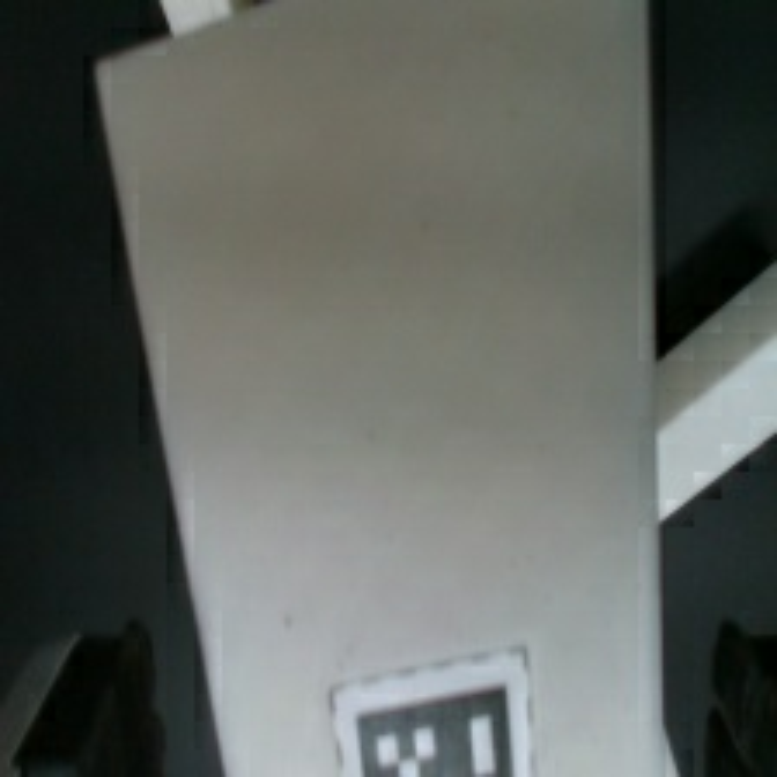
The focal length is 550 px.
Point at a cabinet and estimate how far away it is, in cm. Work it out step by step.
Location: (400, 383)
Endpoints: (157, 395), (650, 384)
Size in the image = √((650 - 157)² + (395 - 384)²) = 493 px
Actual size ≈ 5.6 cm
Distance from the camera = focal length · actual size / size in the image = 550 · 5.6 / 493 = 6.2 cm
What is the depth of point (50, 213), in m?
0.235
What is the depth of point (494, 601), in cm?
6.7
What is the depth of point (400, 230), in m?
0.059
